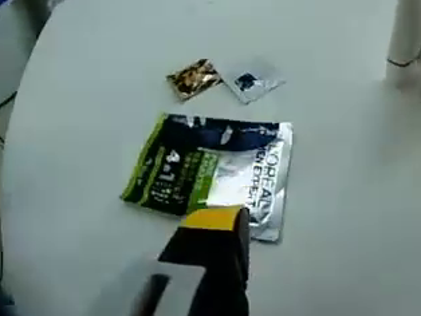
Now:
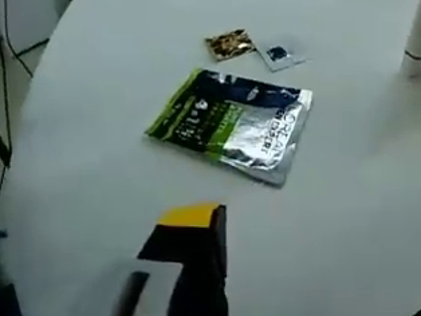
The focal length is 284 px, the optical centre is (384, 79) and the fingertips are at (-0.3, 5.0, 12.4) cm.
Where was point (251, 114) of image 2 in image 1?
[228, 161]
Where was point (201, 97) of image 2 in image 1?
[171, 147]
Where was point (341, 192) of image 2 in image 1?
[346, 235]
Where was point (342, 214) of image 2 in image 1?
[352, 260]
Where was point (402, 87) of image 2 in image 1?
[390, 98]
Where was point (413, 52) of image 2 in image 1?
[397, 60]
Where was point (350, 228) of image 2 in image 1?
[364, 273]
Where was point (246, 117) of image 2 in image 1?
[223, 166]
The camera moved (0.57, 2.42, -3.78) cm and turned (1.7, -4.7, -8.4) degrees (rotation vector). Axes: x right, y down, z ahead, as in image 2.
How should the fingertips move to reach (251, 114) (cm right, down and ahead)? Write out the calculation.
Same point in image 1: (228, 161)
Lens distortion: too large to triangulate
Depth ≈ 26.5 cm
Right of the camera ≈ -13.6 cm
Down from the camera ≈ 3.5 cm
From the fingertips = (right, down, depth) − fingertips = (-13.6, 3.5, 26.5) − (-0.3, 5.0, 12.4) = (-13.3, -1.5, 14.1) cm
Between the fingers? no
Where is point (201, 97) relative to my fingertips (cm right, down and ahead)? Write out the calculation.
Same point in image 1: (171, 147)
Lens distortion: too large to triangulate
Depth ≈ 26.7 cm
Right of the camera ≈ -20.3 cm
Down from the camera ≈ 1.9 cm
From the fingertips = (right, down, depth) − fingertips = (-20.3, 1.9, 26.7) − (-0.3, 5.0, 12.4) = (-20.0, -3.1, 14.3) cm
Between the fingers? no
